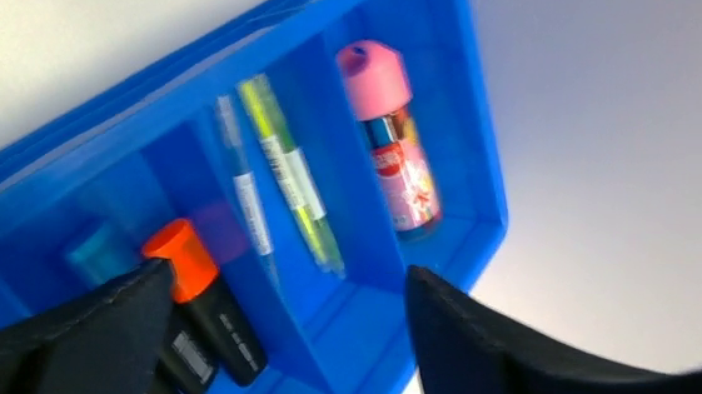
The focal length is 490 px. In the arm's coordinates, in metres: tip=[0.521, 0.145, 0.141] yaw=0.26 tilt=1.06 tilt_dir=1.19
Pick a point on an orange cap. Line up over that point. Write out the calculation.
Orange cap: pixel (175, 244)
Going straight down, the gripper lands at: (122, 238)
Error right in the image ≈ 0.022 m
Error up in the image ≈ -0.004 m
Image right, in the arm's axes = (cos(yaw), sin(yaw)) = (cos(0.26), sin(0.26)) = (0.966, 0.257)
Image up, in the arm's axes = (-sin(yaw), cos(yaw)) = (-0.257, 0.966)
Move = error right × image right + error up × image up = 0.022 × (0.966, 0.257) + (-0.004) × (-0.257, 0.966) = (0.022, 0.002) m
Goal = tip + move = (0.521, 0.145) + (0.022, 0.002) = (0.543, 0.147) m
Distance to move = √(0.022² + 0.002²) = 0.022 m
Already lined up (within 0.02 m)? 0.022 ≥ 0.02, so no
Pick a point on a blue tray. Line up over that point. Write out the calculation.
Blue tray: pixel (59, 170)
Going straight down, the gripper lands at: (122, 238)
Error right in the image ≈ -0.053 m
Error up in the image ≈ 0.032 m
Image right, in the arm's axes = (cos(yaw), sin(yaw)) = (cos(0.26), sin(0.26)) = (0.966, 0.257)
Image up, in the arm's axes = (-sin(yaw), cos(yaw)) = (-0.257, 0.966)
Move = error right × image right + error up × image up = -0.053 × (0.966, 0.257) + 0.032 × (-0.257, 0.966) = (-0.059, 0.017) m
Goal = tip + move = (0.521, 0.145) + (-0.059, 0.017) = (0.462, 0.162) m
Distance to move = √((-0.059)² + 0.017²) = 0.061 m
Already lined up (within 0.02 m)? 0.061 ≥ 0.02, so no
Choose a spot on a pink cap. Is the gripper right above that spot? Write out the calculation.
Pink cap: pixel (373, 70)
Going straight down, the gripper lands at: (122, 238)
Error right in the image ≈ 0.134 m
Error up in the image ≈ 0.087 m
Image right, in the arm's axes = (cos(yaw), sin(yaw)) = (cos(0.26), sin(0.26)) = (0.966, 0.257)
Image up, in the arm's axes = (-sin(yaw), cos(yaw)) = (-0.257, 0.966)
Move = error right × image right + error up × image up = 0.134 × (0.966, 0.257) + 0.087 × (-0.257, 0.966) = (0.107, 0.118) m
Goal = tip + move = (0.521, 0.145) + (0.107, 0.118) = (0.628, 0.263) m
Distance to move = √(0.107² + 0.118²) = 0.159 m
Lined up (within 0.02 m)? 0.159 ≥ 0.02, so no
